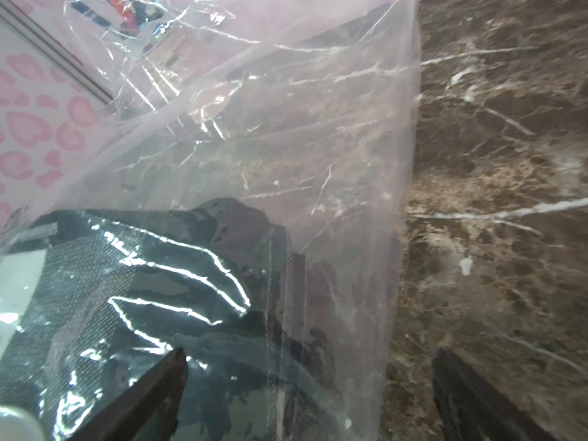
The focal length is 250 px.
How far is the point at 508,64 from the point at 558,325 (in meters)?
0.203

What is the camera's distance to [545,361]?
121 mm

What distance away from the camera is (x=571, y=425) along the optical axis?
10.8cm

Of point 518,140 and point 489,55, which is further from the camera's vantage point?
point 489,55

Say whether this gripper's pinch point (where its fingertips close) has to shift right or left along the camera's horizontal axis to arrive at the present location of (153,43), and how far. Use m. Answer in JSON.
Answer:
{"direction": "left", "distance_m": 0.221}

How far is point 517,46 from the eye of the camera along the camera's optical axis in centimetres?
20.9

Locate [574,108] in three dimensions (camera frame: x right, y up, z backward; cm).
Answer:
(20.1, 7.5, -16.5)

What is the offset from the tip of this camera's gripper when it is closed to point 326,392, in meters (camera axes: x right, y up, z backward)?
(0.016, -0.057, -0.069)

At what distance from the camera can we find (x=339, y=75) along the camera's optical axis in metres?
0.314

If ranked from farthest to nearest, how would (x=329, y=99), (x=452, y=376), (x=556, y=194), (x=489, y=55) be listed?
(x=329, y=99) > (x=489, y=55) > (x=556, y=194) > (x=452, y=376)

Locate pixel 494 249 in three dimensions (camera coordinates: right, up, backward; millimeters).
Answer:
(130, -18, -152)

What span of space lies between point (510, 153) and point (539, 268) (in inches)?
3.25

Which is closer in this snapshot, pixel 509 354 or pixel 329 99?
pixel 509 354

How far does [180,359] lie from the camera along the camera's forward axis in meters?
0.094

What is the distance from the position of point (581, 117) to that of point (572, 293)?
0.120 meters

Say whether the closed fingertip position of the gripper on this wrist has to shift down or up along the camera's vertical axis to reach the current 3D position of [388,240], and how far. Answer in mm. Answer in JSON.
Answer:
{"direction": "up", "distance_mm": 37}

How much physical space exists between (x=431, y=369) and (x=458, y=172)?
0.133m

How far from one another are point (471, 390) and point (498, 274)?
0.355ft

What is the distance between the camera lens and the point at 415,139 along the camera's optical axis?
21.7 cm

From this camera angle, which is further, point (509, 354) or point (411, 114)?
point (411, 114)

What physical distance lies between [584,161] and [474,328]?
12.5 centimetres

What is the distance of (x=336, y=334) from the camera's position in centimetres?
17.7

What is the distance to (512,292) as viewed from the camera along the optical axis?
139mm

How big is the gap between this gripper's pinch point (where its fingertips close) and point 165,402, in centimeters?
5.0

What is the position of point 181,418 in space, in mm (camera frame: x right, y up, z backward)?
(-58, -95, -130)

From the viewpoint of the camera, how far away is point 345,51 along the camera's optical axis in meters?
0.332

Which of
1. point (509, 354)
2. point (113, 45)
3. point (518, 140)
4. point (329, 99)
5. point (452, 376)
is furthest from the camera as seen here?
point (113, 45)
